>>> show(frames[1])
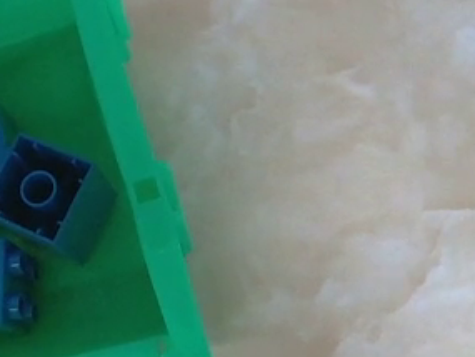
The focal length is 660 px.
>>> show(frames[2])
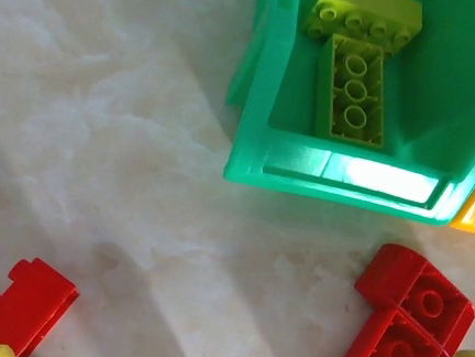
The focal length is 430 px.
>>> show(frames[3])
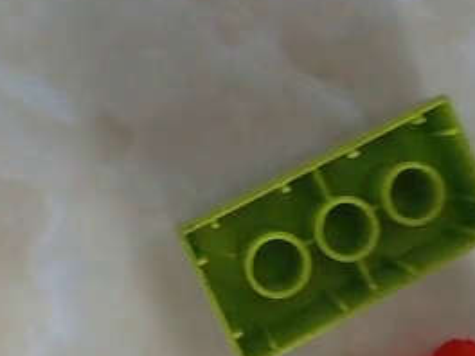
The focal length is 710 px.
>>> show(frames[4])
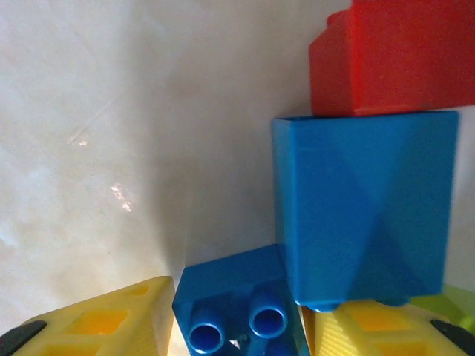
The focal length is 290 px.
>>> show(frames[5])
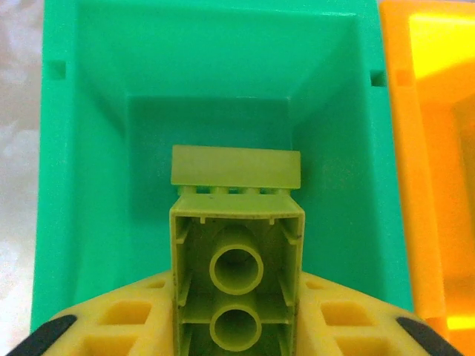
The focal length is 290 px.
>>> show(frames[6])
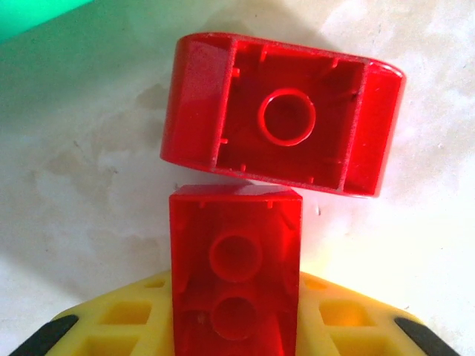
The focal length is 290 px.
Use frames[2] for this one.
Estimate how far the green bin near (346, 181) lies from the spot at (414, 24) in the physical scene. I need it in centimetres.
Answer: 11 cm
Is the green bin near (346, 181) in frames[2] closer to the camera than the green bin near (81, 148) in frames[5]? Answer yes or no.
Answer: no
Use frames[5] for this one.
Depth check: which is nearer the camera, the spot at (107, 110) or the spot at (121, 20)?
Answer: the spot at (121, 20)
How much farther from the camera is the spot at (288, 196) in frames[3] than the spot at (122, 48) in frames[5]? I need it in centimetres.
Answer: 4 cm
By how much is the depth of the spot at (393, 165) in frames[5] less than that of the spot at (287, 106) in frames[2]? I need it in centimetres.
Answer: 15 cm
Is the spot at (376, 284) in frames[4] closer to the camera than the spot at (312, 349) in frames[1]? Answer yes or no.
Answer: yes
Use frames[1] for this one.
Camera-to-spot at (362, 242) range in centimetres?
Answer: 26 cm
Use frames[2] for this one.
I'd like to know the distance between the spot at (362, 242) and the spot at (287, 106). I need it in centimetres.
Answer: 9 cm
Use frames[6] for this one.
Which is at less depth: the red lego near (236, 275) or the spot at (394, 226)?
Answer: the red lego near (236, 275)
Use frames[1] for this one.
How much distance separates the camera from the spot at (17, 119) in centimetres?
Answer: 27 cm
